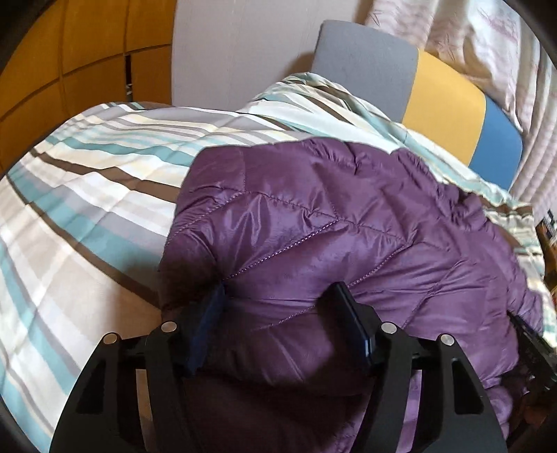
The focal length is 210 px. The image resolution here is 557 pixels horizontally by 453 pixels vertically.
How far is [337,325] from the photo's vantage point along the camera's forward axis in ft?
0.320

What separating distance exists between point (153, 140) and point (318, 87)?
0.623 meters

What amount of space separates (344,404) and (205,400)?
0.230ft

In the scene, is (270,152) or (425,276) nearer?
(425,276)

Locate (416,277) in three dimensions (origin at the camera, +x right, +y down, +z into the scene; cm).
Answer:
(8.9, 2.8, 11.7)

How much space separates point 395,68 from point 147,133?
844mm

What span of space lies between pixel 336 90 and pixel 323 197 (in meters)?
0.690

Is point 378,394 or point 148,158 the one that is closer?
point 378,394

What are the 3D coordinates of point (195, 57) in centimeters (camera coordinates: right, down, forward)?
(-53.4, -112.1, 94.6)

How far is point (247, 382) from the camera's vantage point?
0.088 m

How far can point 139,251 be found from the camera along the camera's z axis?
5.35 inches

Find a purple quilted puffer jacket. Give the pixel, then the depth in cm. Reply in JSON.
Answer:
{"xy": [331, 223], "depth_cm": 12.8}

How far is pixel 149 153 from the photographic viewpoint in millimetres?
206

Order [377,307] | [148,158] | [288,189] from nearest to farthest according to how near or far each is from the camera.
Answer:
[377,307], [288,189], [148,158]

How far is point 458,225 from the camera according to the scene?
0.204 m

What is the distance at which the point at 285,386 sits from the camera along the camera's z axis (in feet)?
0.271

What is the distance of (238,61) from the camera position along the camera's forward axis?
93.4cm

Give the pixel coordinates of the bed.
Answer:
(87, 194)

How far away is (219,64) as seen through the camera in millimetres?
968
